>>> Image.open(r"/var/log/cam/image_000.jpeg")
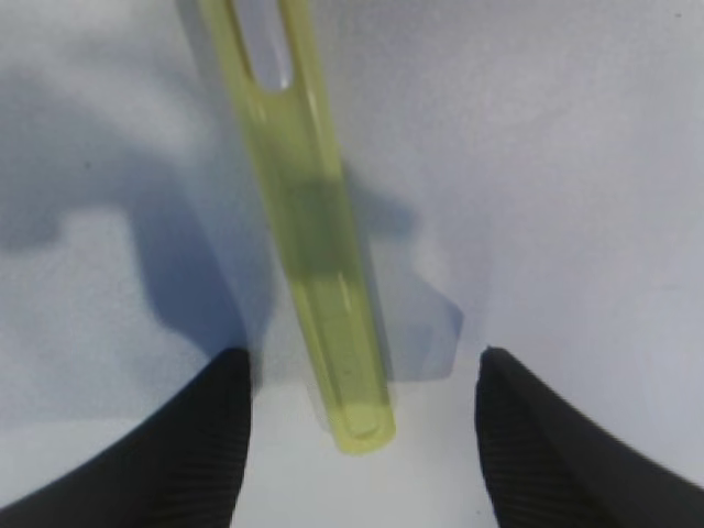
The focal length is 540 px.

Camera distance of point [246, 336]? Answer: About 117 millimeters
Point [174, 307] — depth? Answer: About 110 millimeters
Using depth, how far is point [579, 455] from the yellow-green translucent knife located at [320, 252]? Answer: About 54 millimeters
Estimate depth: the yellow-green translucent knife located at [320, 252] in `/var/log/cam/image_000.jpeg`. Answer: About 103 millimeters
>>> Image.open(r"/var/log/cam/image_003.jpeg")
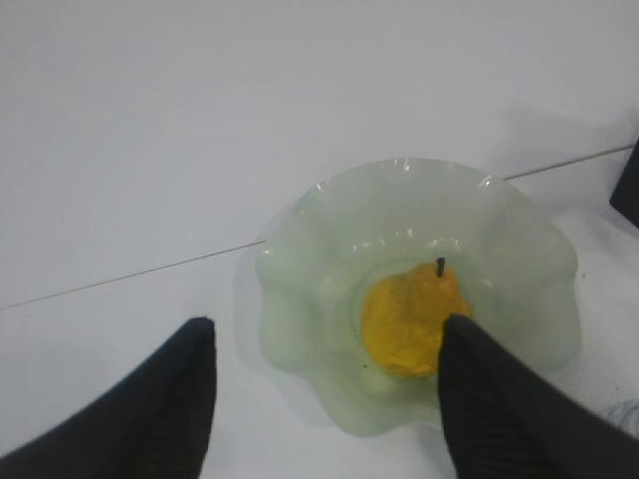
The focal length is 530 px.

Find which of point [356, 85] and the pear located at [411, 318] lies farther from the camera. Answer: Point [356, 85]
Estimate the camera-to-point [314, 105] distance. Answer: About 561 millimeters
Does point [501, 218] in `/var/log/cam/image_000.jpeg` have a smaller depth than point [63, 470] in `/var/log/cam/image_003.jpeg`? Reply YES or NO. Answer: NO
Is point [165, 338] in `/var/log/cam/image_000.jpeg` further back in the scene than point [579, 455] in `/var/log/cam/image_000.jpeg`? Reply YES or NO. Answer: YES
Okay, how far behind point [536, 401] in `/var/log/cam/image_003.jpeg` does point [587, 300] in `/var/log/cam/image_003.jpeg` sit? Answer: About 310 millimeters
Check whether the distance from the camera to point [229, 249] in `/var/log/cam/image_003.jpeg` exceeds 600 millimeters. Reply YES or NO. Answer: NO
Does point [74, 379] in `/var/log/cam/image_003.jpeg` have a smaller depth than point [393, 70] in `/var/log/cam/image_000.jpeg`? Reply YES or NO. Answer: NO
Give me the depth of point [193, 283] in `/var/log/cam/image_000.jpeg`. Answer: About 108 millimeters
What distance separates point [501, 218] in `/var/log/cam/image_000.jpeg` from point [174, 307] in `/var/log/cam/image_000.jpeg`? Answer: About 70 millimeters
